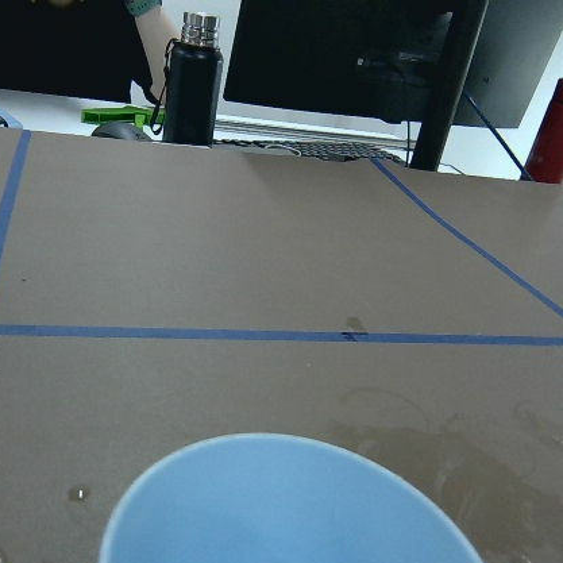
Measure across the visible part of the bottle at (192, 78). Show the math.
True span ≈ 7.4 cm
Edge pixels: (165, 78), (221, 80)
Span in the image = √((221 - 165)² + (80 - 78)²) = 56 px
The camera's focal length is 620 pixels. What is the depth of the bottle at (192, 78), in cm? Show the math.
Depth = focal length · true span / span in the image = 620 · 7.4 / 56 = 81.9 cm
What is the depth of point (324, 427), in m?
0.30
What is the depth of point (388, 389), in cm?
33.6
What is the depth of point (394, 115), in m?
0.89
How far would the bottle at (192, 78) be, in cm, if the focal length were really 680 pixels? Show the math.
Depth = focal length · true span / span in the image = 680 · 7.4 / 56 = 89.9 cm
